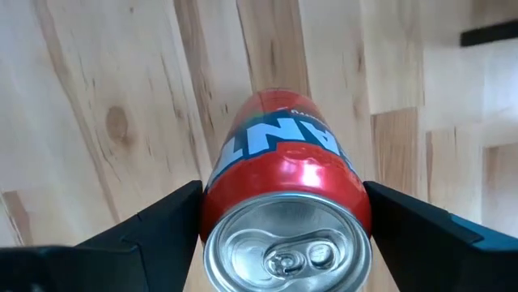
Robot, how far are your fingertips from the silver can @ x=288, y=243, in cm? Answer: Approximately 2.9 cm.
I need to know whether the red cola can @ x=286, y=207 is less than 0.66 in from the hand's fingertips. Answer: Nope.
